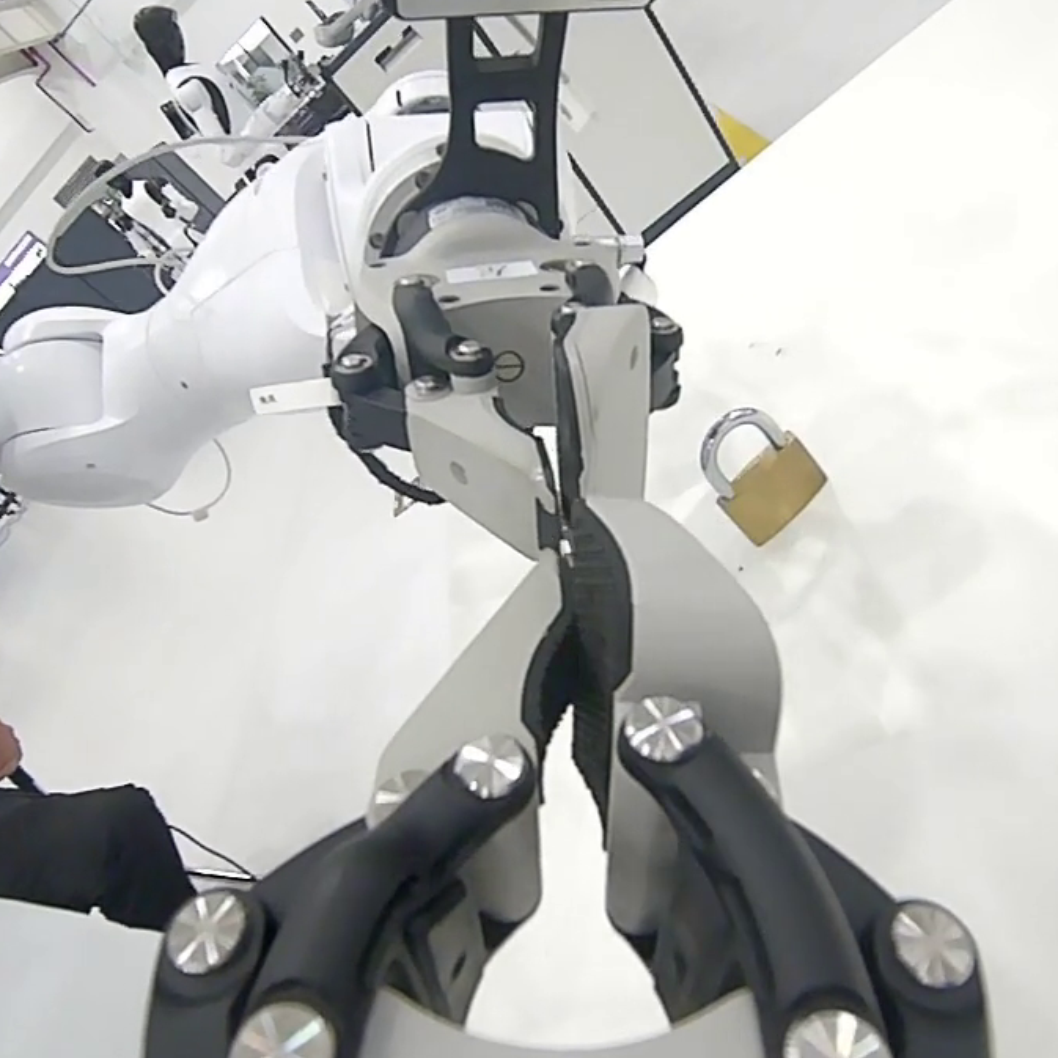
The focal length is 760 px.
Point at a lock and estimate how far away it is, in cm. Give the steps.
Location: (769, 484)
Endpoints: (719, 504), (792, 434)
Apparent size = sqrt((792 - 719)**2 + (504 - 434)**2) = 101 px
Real size ~ 4.2 cm
Distance = focal length * real size / apparent size = 760 * 4.2 / 101 = 31.6 cm
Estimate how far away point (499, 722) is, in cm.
9.6
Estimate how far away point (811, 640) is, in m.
0.291
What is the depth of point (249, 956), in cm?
6.7
